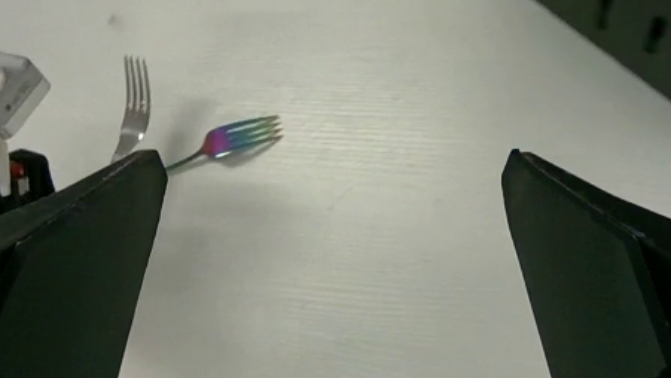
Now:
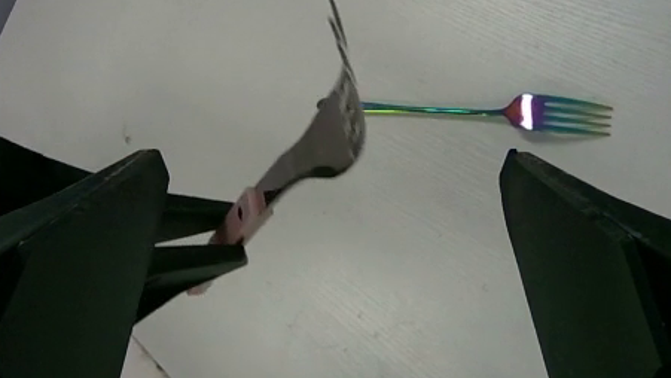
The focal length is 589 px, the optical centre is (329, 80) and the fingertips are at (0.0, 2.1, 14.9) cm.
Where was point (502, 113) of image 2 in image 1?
[202, 152]
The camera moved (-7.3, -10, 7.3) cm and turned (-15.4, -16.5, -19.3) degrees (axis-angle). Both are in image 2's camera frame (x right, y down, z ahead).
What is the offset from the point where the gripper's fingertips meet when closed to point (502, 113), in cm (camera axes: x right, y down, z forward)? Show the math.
In image 1: (202, 152)
Lens distortion: small
Corrected for the turn = (202, 152) rotated by (15.4, 16.5, 19.3) degrees = (381, -22)
Parallax in y = -22 - 113 = -135 px
Pixels from centre = -22 - 80 = -102 px
Depth = (focal length · move down - pixels from centre · move ahead) / parallax = (589 · (-10) - (-102) · 7.3) / (-135) = (-5890 - (-744.6)) / (-135) = -5145.4 / (-135) = 38.1 cm
Right of the camera = (x - centre x) · depth / focal length = (502 - 329) · 38.1 / 589 = 11.2 cm
Down from the camera = (y - centre y) · depth / focal length = (113 - 80) · 38.1 / 589 = 2.1 cm
Offset = (right, down, depth) - fingertips = (11.2, 2.1, 38.1) - (0.0, 2.1, 14.9) = (11.2, 0.0, 23.2) cm
Between the fingers? no
